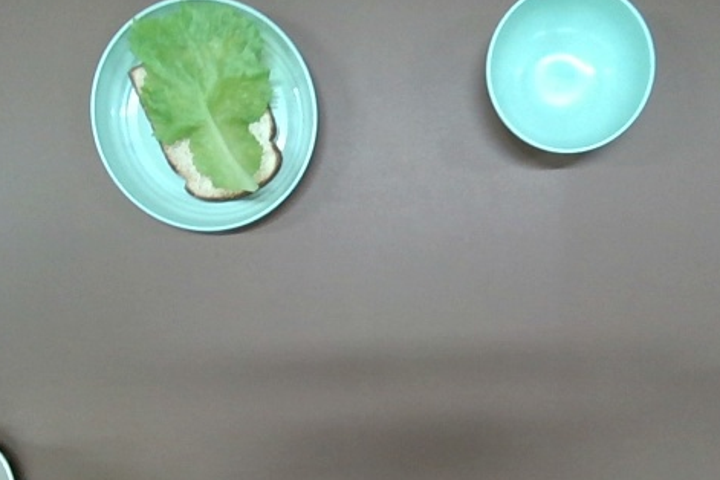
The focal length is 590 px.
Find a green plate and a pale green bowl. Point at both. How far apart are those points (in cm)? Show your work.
Green plate: at (130, 152), depth: about 53.4 cm
Pale green bowl: at (572, 51), depth: about 51.3 cm
Offset in the image plane: about 40.3 cm
Depth offset = 53.4 - 51.3 = 2.1 cm
Straight-line distance = sqrt(offset in the image plane^2 + depth offset^2) = sqrt(40.3^2 + 2.1^2) = 40.4 cm
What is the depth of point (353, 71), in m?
0.534
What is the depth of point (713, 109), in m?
0.532
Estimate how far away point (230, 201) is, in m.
0.543
